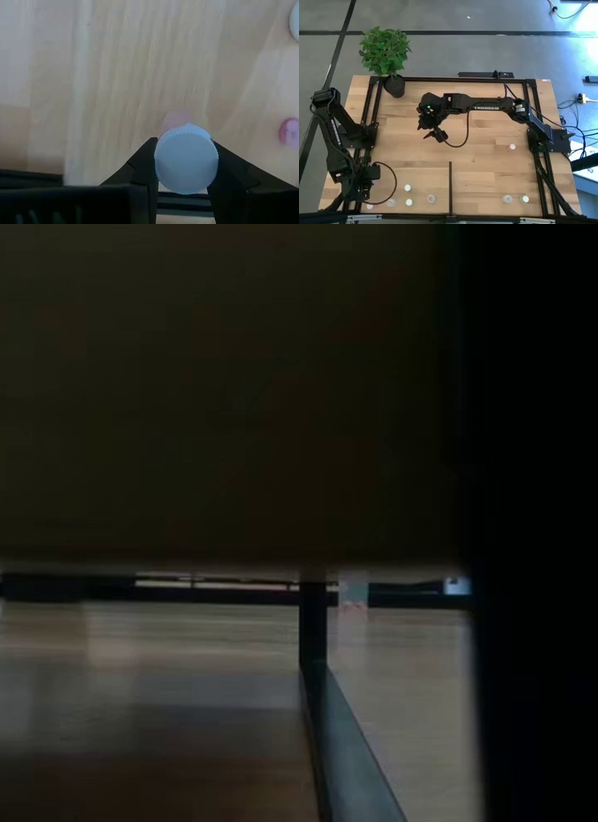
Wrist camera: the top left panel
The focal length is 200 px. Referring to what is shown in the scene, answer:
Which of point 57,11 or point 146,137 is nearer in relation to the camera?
point 146,137

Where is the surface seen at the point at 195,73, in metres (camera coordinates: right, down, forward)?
(0.032, -0.027, 0.139)

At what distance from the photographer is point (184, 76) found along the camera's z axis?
0.454 feet

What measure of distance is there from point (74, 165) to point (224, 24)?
0.142 m

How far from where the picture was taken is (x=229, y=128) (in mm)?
149

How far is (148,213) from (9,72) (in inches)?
6.67

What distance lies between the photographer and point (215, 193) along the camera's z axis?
0.264ft

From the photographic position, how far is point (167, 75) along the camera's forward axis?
0.137 metres

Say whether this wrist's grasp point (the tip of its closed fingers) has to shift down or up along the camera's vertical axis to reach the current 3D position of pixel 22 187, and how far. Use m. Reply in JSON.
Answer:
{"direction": "down", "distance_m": 0.041}

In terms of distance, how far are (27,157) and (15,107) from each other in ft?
0.147

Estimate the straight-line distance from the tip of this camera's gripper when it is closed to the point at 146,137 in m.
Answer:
0.042

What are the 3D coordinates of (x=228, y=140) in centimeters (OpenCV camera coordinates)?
(6.1, 2.2, 15.1)

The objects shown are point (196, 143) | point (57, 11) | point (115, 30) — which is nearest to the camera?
point (196, 143)

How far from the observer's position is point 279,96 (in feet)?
0.482

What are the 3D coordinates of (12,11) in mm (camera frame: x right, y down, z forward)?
(-106, -78, 164)

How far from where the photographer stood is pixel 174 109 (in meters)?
0.142

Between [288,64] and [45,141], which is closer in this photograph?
[288,64]

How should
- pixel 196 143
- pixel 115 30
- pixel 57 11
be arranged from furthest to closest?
pixel 57 11
pixel 115 30
pixel 196 143

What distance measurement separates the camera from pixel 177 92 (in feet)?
0.460

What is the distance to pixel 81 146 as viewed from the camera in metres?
0.143

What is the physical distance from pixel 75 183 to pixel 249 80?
0.147 meters

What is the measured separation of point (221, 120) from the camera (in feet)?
0.482

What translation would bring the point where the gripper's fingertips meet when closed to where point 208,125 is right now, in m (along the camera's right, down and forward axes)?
(0.026, -0.010, 0.038)

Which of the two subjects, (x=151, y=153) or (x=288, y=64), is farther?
(x=288, y=64)

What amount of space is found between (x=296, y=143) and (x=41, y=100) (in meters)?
0.206

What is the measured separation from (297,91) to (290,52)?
31 millimetres

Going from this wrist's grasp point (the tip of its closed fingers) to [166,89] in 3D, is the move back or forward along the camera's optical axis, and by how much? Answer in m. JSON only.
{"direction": "forward", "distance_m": 0.031}
